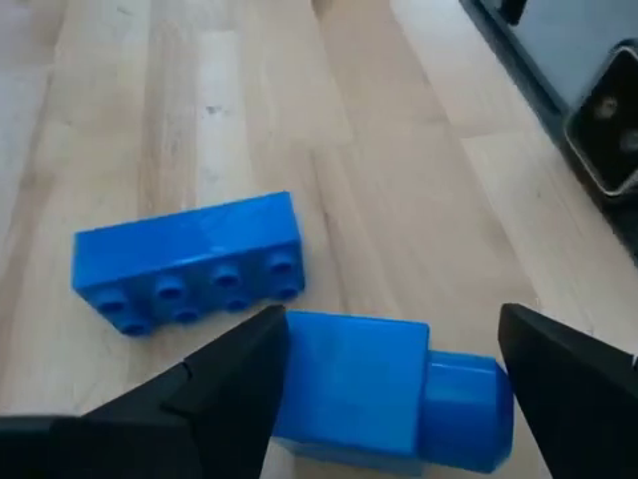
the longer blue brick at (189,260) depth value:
120 millimetres
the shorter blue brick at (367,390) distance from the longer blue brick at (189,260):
59 millimetres
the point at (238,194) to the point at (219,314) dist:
46 millimetres
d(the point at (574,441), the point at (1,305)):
163 millimetres
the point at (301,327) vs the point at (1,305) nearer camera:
the point at (301,327)
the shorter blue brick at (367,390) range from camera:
96 millimetres
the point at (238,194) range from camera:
162 millimetres
